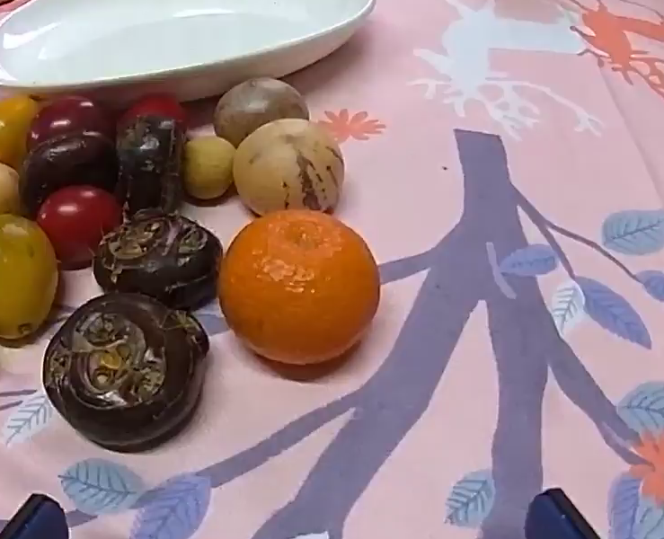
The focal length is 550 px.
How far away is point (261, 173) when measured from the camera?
0.195 m

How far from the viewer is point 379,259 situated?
0.653ft

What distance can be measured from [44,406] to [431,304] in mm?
131

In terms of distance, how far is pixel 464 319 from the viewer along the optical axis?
0.594 feet

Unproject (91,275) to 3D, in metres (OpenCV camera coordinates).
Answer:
(-0.089, 0.001, 0.191)

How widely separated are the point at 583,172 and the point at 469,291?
0.104 meters

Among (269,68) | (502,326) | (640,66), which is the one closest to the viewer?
(502,326)

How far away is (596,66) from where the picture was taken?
0.315 metres

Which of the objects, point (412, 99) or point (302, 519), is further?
point (412, 99)

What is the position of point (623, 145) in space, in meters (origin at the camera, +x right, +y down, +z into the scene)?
(0.152, -0.069, 0.257)

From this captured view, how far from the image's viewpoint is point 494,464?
14.4 centimetres

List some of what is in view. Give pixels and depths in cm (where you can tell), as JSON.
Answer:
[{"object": "water chestnut", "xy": [125, 373]}, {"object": "large orange", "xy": [300, 285], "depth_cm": 14.6}]

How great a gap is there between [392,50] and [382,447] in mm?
258

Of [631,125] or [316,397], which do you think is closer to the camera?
[316,397]

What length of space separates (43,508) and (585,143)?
10.81 inches

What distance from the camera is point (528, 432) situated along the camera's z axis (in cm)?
15.1

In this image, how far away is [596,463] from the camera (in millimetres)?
143

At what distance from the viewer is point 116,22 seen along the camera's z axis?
0.355 meters
